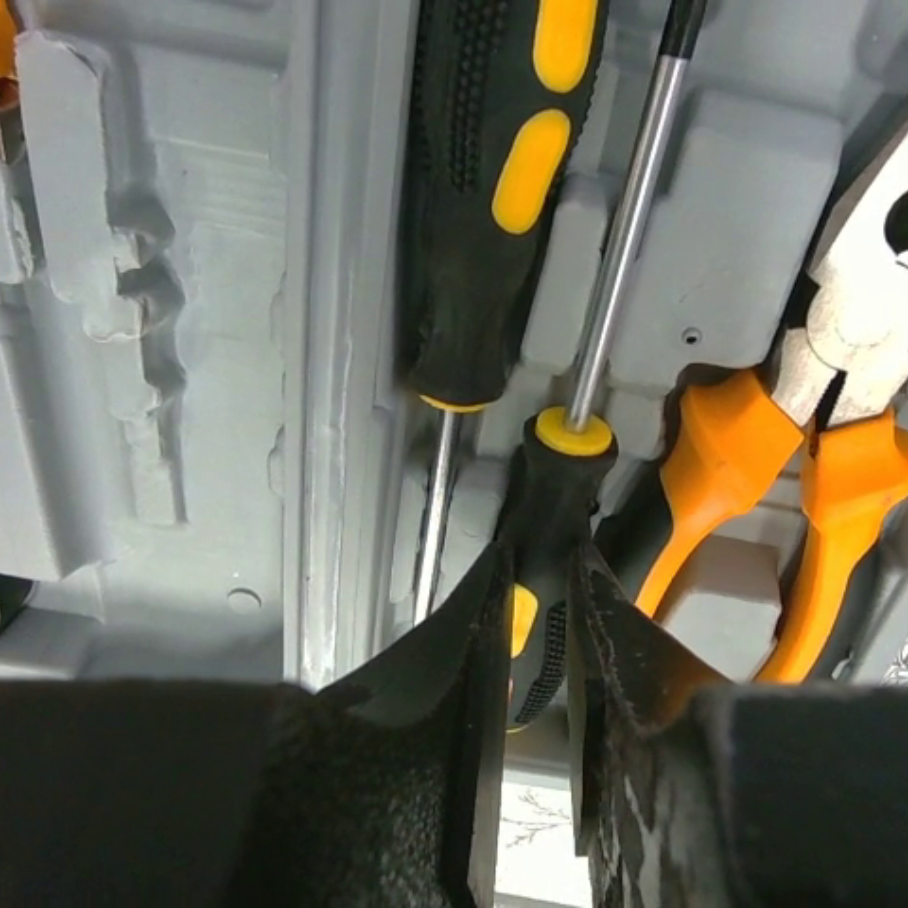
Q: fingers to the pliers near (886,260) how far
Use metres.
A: 0.083 m
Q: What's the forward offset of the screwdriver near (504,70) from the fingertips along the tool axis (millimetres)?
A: 27 mm
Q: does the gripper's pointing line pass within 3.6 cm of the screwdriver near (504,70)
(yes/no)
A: no
